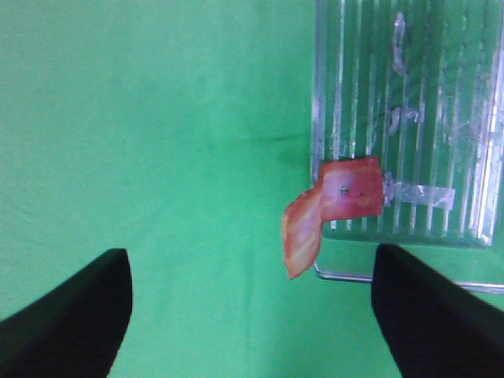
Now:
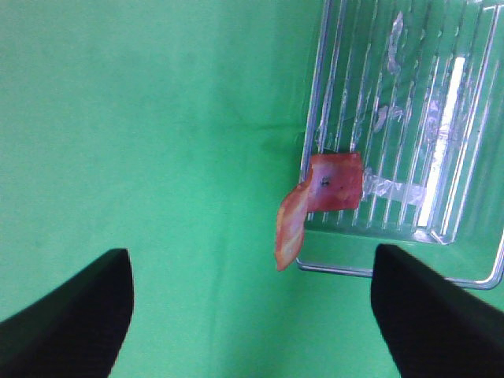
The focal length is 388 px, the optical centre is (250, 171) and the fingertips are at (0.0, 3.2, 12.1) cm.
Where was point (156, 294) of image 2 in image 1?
[190, 308]
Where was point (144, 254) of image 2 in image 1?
[176, 269]
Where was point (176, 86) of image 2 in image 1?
[192, 107]
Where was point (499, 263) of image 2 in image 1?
out of view
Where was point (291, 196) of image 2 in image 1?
[295, 203]
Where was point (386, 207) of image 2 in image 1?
[411, 212]
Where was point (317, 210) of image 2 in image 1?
[339, 218]
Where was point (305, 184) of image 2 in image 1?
[314, 191]
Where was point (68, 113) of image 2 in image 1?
[100, 140]
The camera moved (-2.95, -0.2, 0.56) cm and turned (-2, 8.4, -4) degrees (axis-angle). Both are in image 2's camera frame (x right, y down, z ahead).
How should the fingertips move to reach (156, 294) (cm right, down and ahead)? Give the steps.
Same point in image 1: (190, 308)
Lens distortion: small
With the camera's turn undone = (190, 308) rotated by (2, -8.4, 4) degrees = (122, 291)
Parallax in x = 122 - 156 = -34 px
Pixels from centre = 122 - 250 = -128 px
Depth = (focal length * move right - pixels from centre * move ahead) / parallax = (388 * (-2.95) - (-128) * 0.56) / (-34) = (-1144.6 - (-71.68)) / (-34) = -1072.92 / (-34) = 31.6 cm
Right of the camera = (x - centre x) * depth / focal length = (156 - 250) * 31.6 / 388 = -7.7 cm
Down from the camera = (y - centre y) * depth / focal length = (294 - 171) * 31.6 / 388 = 10.0 cm
Offset = (right, down, depth) - fingertips = (-7.7, 10.0, 31.6) - (0.0, 3.2, 12.1) = (-7.7, 6.8, 19.5) cm
If I closed now, would that point be between the fingertips? no
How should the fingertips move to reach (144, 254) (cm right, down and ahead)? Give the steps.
Same point in image 1: (176, 269)
Lens distortion: small
With the camera's turn undone = (176, 269) rotated by (2, -8.4, 4) degrees = (109, 251)
Parallax in x = 109 - 144 = -35 px
Pixels from centre = 109 - 250 = -141 px
Depth = (focal length * move right - pixels from centre * move ahead) / parallax = (388 * (-2.95) - (-141) * 0.56) / (-35) = (-1144.6 - (-78.96)) / (-35) = -1065.64 / (-35) = 30.4 cm
Right of the camera = (x - centre x) * depth / focal length = (144 - 250) * 30.4 / 388 = -8.3 cm
Down from the camera = (y - centre y) * depth / focal length = (254 - 171) * 30.4 / 388 = 6.5 cm
Offset = (right, down, depth) - fingertips = (-8.3, 6.5, 30.4) - (0.0, 3.2, 12.1) = (-8.3, 3.3, 18.3) cm
If I closed now, would that point be between the fingertips? no
